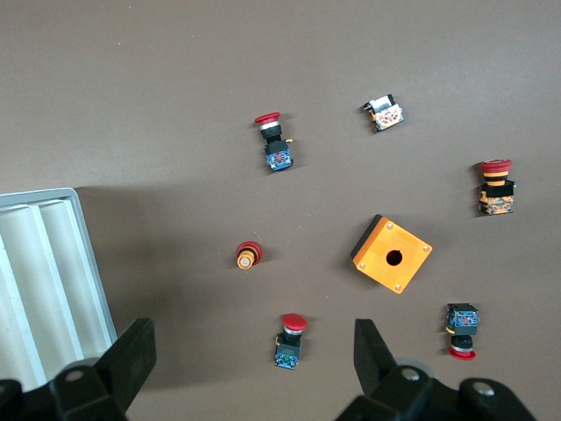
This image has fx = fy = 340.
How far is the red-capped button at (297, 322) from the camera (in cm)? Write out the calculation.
Actual size ≈ 3.7 cm
Edge pixels: (283, 322), (307, 322)
Size in pixels = 307 - 283 = 24 px
Depth = focal length * actual size / size in pixels = 340 * 3.7 / 24 = 52.4 cm
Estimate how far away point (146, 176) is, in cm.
51.1
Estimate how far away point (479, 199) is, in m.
0.49
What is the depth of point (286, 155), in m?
0.47
